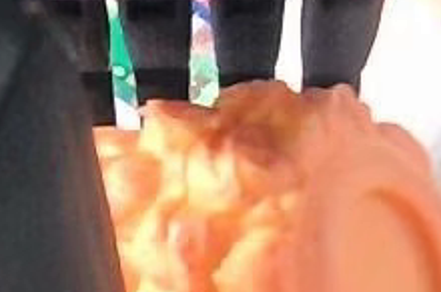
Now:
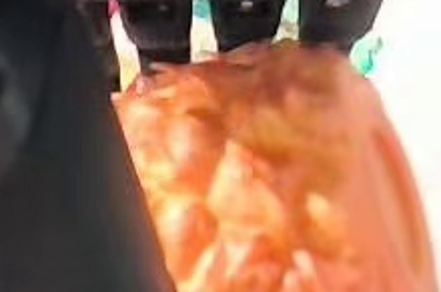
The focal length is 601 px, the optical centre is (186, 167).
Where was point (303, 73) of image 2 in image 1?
moved
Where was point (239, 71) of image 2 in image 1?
moved
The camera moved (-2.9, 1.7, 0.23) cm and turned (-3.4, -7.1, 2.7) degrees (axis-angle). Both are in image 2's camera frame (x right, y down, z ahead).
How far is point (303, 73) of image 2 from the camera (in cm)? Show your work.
Match in image 1: it moved, so can't triangulate
Depth ≈ 10.9 cm
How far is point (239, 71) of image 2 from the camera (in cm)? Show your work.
Match in image 1: it moved, so can't triangulate
Depth ≈ 11.1 cm
